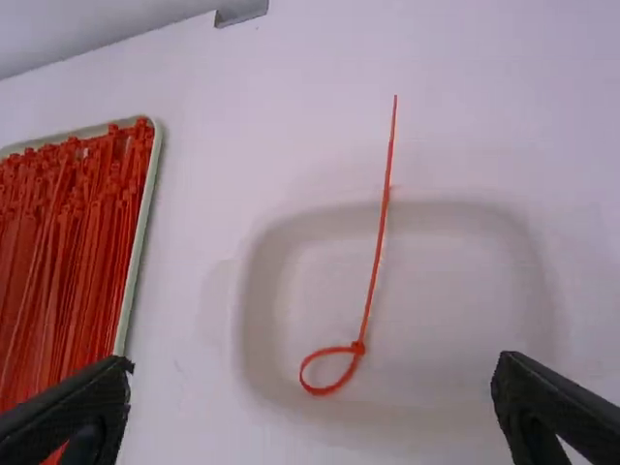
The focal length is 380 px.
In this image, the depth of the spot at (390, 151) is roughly 291 millimetres.
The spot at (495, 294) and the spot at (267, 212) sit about 178 millimetres from each other.
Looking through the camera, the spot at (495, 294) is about 232 millimetres away.
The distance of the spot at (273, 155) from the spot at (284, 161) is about 13 millimetres.
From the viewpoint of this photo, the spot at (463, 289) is 240 millimetres away.
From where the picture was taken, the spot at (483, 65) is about 286 millimetres away.
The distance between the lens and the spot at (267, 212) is 313 millimetres.
